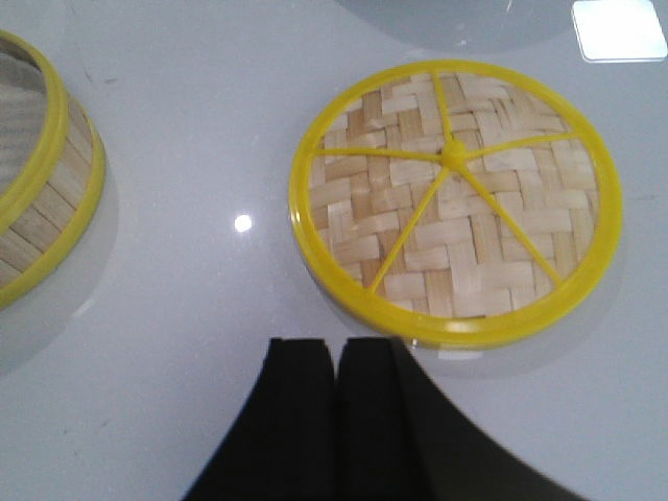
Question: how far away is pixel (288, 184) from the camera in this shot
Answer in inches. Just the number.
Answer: 14.2

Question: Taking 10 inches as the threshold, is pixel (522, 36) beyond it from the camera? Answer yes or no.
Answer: Yes

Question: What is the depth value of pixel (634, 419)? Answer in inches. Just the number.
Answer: 11.4

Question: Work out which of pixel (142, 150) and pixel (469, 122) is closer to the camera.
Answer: pixel (469, 122)

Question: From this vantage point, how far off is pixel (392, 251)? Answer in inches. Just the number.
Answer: 12.4

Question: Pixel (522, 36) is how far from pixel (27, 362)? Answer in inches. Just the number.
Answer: 17.5

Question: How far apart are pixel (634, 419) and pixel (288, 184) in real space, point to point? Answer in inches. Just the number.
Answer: 9.9

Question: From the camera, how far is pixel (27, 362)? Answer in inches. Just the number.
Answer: 13.0

